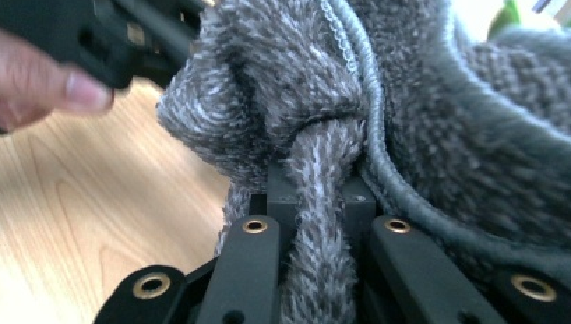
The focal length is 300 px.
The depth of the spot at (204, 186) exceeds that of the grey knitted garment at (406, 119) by 0.112 metres.
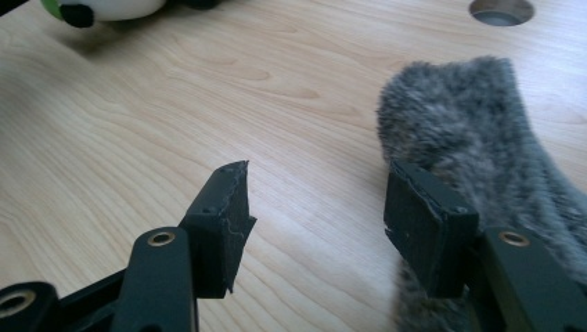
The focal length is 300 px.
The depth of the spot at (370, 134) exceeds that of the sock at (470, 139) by 0.099 metres.
